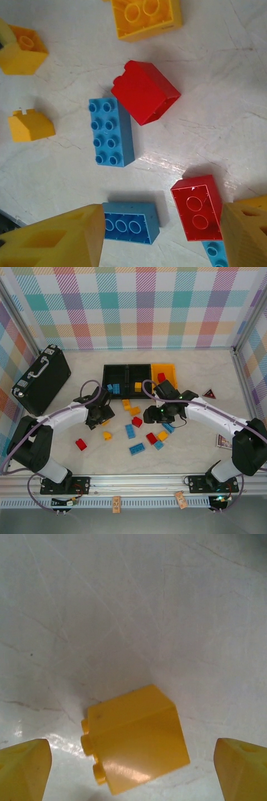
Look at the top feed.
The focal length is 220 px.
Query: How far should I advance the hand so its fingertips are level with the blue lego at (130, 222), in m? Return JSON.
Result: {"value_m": 0.082}
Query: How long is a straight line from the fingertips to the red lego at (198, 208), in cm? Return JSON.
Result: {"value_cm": 9.3}
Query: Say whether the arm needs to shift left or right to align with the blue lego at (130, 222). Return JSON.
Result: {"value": "left"}
